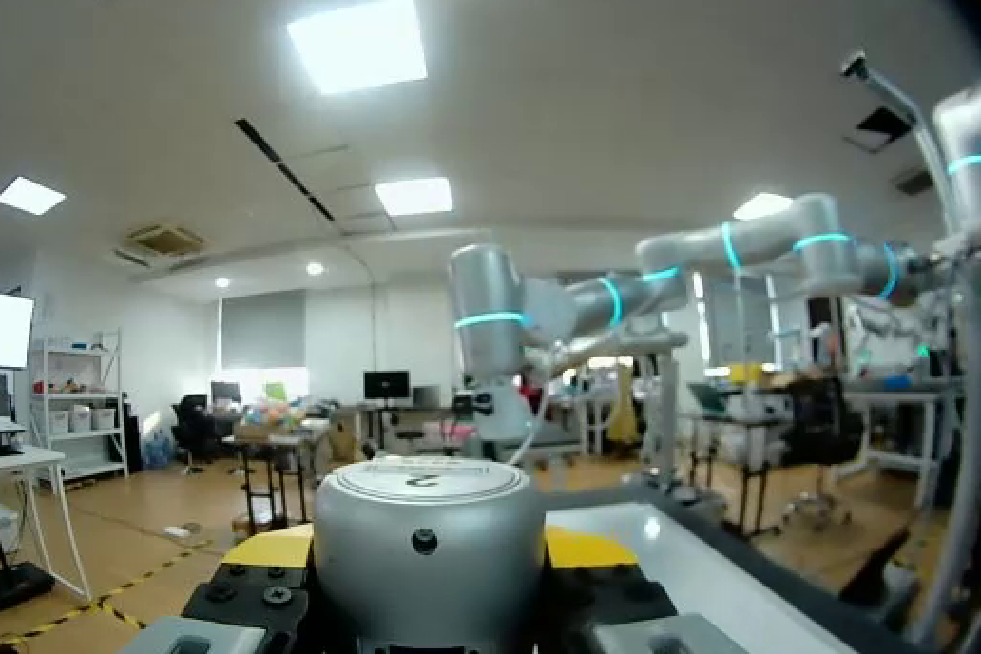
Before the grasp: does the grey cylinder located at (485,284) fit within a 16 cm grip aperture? Yes
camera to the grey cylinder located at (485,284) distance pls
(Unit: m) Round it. ~0.56 m
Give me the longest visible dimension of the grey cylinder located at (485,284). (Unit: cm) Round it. ~19 cm
